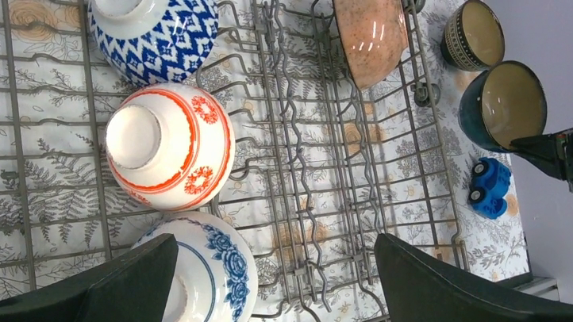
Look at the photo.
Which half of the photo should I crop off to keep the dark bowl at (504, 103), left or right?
left

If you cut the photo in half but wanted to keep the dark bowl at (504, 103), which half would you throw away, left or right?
left

